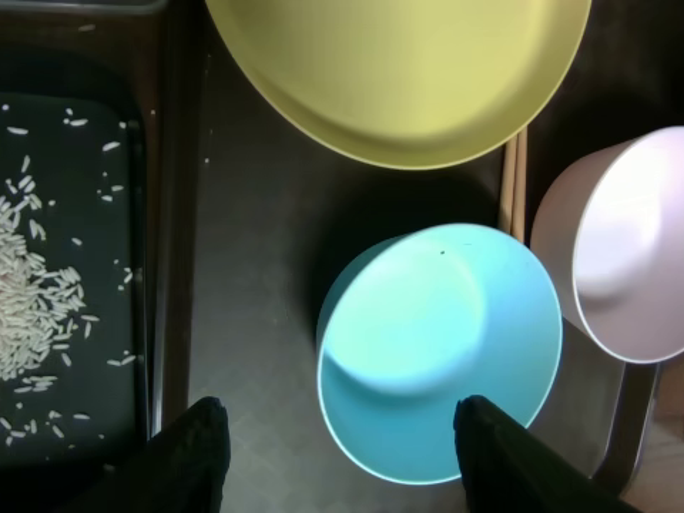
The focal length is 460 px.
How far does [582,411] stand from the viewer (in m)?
0.296

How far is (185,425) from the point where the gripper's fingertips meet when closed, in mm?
30

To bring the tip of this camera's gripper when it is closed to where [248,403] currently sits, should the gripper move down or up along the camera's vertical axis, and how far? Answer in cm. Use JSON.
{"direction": "down", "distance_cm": 3.9}

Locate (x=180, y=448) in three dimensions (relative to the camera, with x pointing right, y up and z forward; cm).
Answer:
(-2.6, -3.1, 7.5)

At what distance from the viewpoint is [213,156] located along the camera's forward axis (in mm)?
201

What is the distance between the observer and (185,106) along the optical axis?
0.195m

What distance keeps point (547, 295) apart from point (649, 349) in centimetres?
7.3

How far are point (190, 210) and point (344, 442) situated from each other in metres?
0.121

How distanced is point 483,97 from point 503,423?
19.3 centimetres

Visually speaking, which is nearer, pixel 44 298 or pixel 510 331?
pixel 44 298

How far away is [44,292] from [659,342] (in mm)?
295

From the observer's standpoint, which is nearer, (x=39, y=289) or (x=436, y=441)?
(x=39, y=289)

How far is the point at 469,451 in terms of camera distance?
78 mm

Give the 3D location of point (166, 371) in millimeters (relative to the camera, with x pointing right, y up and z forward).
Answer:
(-81, -53, 211)

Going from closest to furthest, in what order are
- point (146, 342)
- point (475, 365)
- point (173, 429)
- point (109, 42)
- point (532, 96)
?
point (173, 429) → point (109, 42) → point (146, 342) → point (532, 96) → point (475, 365)

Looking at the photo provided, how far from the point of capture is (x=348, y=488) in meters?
0.253

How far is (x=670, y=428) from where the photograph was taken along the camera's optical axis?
1.075 ft

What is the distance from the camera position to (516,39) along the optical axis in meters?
0.229

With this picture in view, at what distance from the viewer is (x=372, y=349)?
0.241 metres

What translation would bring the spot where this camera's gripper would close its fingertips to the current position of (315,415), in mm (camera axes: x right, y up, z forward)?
(-12, -48, 144)

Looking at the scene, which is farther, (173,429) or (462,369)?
(462,369)

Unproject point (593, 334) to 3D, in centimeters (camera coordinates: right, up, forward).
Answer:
(13.1, -4.1, 24.1)

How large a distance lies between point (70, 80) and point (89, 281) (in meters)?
0.081

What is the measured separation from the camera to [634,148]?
23.6 cm

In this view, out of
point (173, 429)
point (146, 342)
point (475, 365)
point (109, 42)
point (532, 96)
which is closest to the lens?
point (173, 429)

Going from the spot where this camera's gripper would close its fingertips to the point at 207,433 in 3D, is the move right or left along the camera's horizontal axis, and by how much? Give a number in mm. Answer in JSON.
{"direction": "left", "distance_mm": 24}

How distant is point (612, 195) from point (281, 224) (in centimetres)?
19.3
